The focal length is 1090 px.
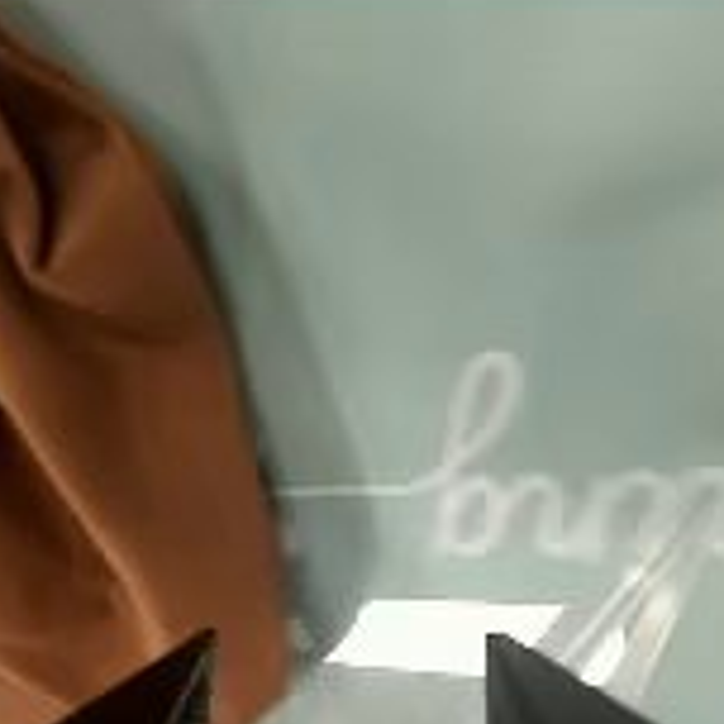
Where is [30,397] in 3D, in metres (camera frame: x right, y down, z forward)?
(-0.066, 0.007, 0.216)

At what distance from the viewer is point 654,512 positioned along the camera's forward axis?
0.182 m

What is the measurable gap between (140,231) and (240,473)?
54mm

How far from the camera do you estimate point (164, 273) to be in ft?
0.719

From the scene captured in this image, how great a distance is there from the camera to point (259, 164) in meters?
0.206

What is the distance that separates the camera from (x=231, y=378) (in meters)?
0.226

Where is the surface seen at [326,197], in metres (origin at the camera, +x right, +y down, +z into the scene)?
(-0.006, -0.030, 0.200)

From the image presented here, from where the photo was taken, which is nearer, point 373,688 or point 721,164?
point 721,164

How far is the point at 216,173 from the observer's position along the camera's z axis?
0.211 meters

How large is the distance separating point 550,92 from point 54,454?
4.66 inches

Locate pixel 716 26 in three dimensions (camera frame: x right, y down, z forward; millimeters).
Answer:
(47, -44, 150)

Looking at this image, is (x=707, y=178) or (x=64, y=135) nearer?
(x=707, y=178)

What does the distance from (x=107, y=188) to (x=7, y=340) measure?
3.6 centimetres

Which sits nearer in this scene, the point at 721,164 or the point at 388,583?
the point at 721,164

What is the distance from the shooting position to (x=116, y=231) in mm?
215

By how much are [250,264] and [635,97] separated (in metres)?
0.084

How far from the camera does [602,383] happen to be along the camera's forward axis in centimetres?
18.0

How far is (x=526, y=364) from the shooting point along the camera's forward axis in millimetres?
187

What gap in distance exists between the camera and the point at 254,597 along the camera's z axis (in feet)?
0.769

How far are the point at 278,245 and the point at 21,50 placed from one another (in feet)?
0.213

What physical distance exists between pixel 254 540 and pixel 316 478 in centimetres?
2.0
